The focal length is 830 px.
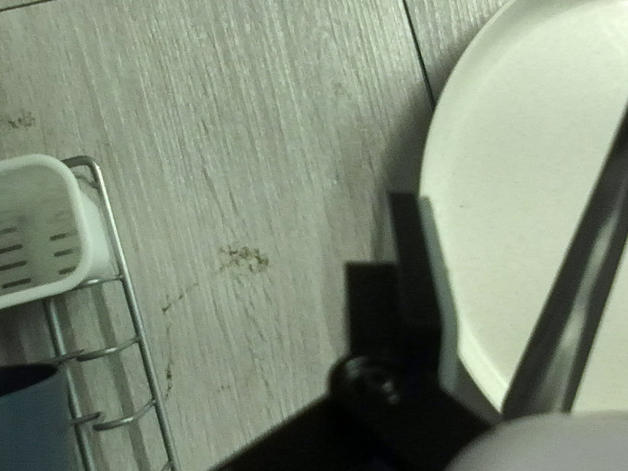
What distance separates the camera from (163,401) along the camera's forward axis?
34.9cm

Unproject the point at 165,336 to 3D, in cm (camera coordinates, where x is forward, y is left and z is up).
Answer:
(36.2, 6.4, -4.4)

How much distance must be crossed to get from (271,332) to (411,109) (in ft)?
0.39

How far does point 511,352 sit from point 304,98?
0.484 ft

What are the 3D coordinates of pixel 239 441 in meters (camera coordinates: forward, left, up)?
(0.363, 0.032, -0.090)

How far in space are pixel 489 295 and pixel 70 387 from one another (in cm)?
18.6

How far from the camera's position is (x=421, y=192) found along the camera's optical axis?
0.35 metres

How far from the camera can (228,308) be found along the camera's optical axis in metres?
0.37

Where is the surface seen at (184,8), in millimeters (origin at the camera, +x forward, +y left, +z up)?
(373, 58, 102)

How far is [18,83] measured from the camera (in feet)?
1.19

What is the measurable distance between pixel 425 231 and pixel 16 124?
0.28 meters

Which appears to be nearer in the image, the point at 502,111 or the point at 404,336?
the point at 404,336

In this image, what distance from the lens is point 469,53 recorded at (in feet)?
1.19

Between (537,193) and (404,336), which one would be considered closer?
(404,336)

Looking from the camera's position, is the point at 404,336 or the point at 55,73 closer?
the point at 404,336

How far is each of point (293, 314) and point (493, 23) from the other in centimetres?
15.5

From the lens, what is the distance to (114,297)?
36.0cm

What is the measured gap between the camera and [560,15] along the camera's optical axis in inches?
15.39

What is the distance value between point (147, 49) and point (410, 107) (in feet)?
0.40

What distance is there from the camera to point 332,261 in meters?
0.37

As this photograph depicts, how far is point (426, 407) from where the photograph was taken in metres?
0.10
